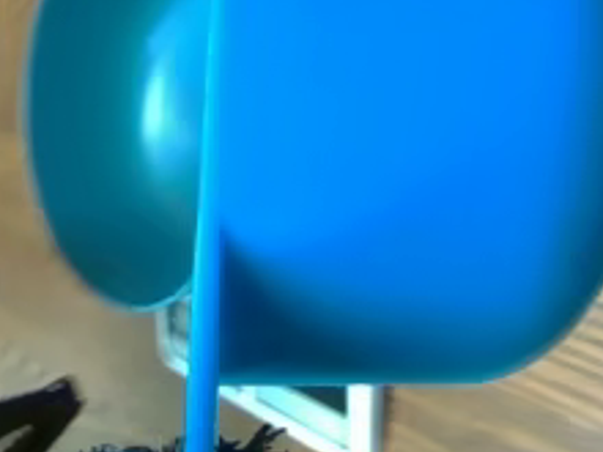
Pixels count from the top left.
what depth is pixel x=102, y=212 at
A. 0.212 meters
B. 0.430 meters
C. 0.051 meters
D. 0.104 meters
B
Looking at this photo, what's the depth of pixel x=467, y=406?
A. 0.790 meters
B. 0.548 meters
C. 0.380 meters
C
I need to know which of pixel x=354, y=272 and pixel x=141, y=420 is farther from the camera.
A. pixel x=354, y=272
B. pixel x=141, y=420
B
